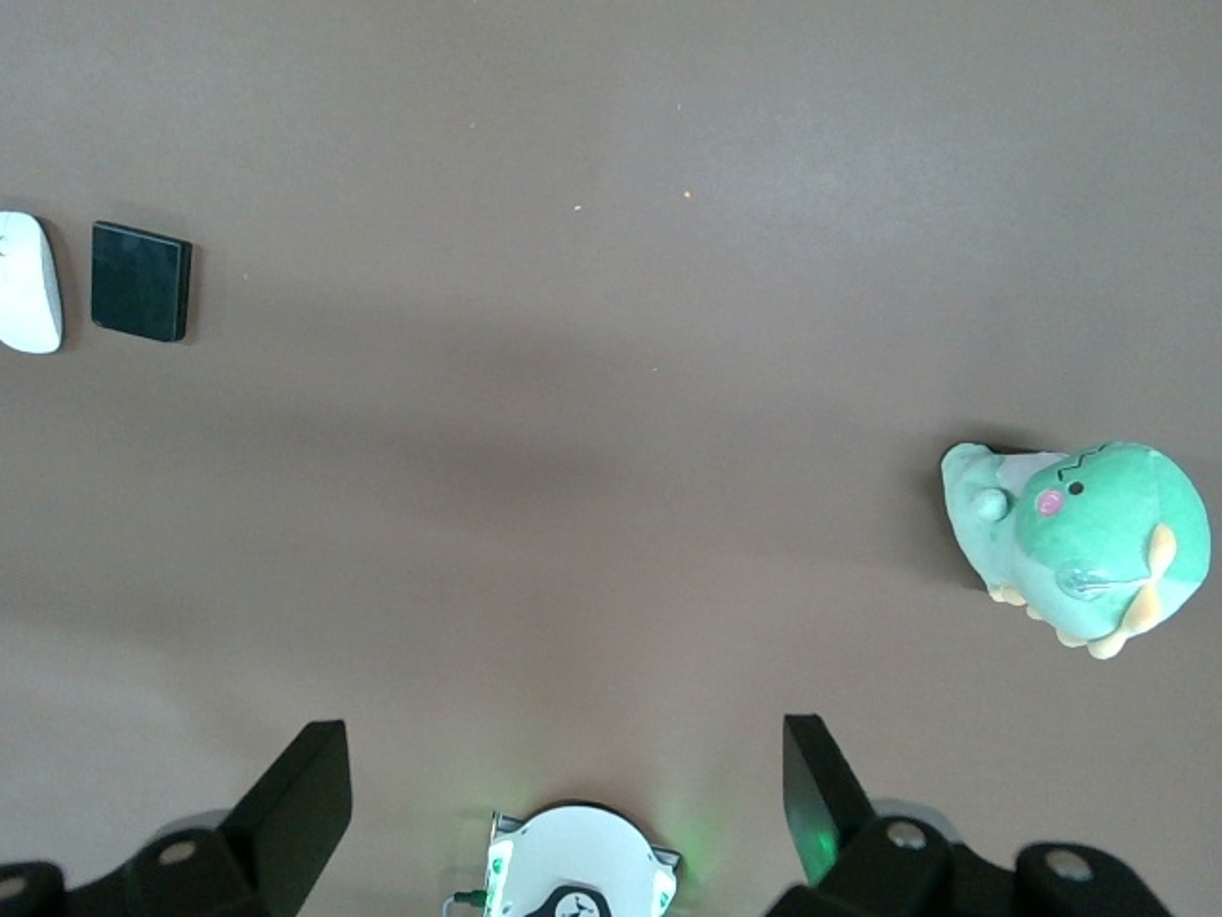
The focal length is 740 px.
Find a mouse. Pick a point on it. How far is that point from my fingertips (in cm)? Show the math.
Where the fingertips would meet: at (566, 730), depth ≈ 16.4 cm
Mouse: at (31, 314), depth ≈ 60.7 cm
Forward = object depth − fingertip depth = 60.7 − 16.4 = 44.3 cm
Right of the fingertips ≈ -47.3 cm
Down from the fingertips ≈ -18.2 cm
Total distance = √(forward² + right² + down²) = √(44.3² + (-47.3)² + (-18.2)²) = 67.3 cm
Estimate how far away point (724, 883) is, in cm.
73.9
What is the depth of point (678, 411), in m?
0.603
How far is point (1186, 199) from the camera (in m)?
0.529
